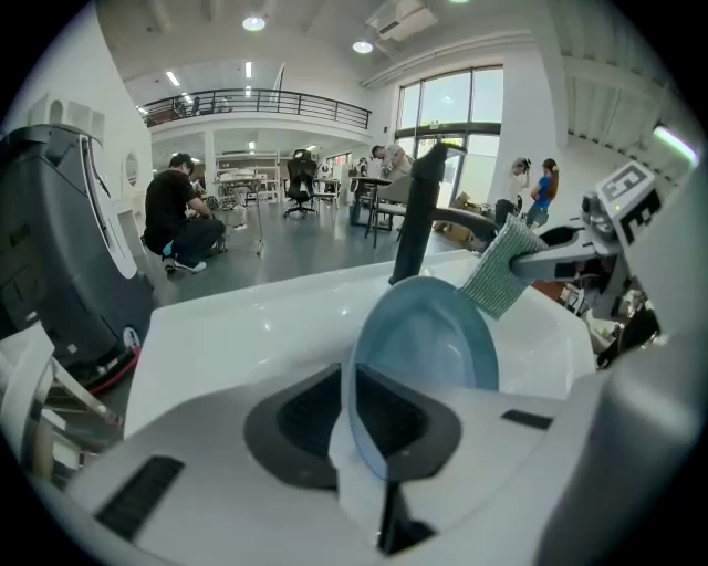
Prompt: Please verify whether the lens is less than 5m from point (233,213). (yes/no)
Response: Yes

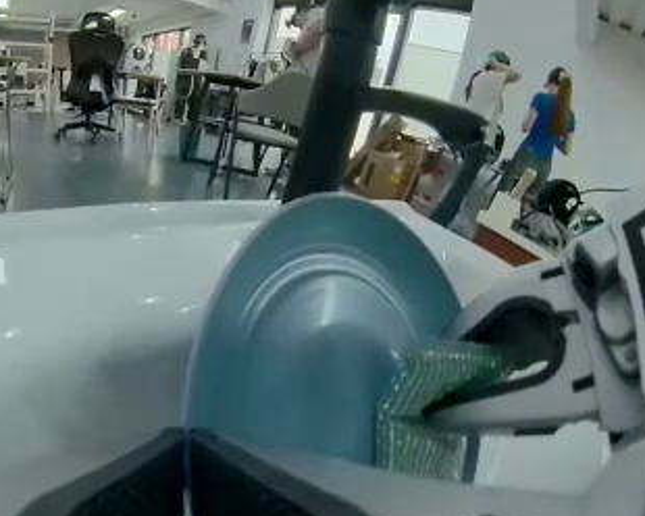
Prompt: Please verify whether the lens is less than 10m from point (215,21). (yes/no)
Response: Yes

